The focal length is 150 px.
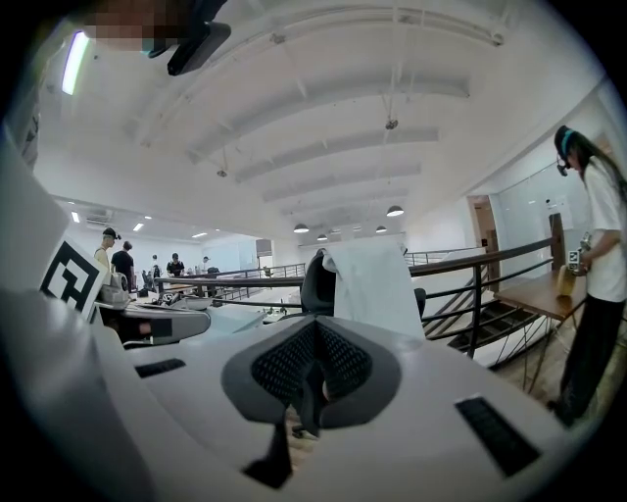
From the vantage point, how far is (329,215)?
6845 mm

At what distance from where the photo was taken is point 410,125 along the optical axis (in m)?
2.46

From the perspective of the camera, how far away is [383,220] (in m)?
6.85

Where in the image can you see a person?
(596, 245)

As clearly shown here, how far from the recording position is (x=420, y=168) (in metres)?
3.89

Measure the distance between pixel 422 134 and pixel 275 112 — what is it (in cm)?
341.1

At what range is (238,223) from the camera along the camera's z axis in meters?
4.88

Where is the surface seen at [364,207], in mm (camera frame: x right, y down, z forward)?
(2174, -1720, 6186)

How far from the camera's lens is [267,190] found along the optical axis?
16.686 feet

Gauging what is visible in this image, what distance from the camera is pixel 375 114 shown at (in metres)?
2.30

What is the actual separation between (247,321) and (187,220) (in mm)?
4060

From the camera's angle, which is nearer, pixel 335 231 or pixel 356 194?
pixel 356 194

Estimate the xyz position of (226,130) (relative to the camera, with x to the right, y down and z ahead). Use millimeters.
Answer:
(-1782, -2337, 2274)

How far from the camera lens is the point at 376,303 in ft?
0.80

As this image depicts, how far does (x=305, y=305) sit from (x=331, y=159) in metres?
4.32

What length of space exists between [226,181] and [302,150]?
255.6cm

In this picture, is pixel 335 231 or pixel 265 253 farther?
pixel 335 231

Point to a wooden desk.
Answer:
(538, 290)

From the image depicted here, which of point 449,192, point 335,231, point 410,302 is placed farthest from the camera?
point 335,231

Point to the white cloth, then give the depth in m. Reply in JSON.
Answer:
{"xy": [377, 285], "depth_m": 0.255}
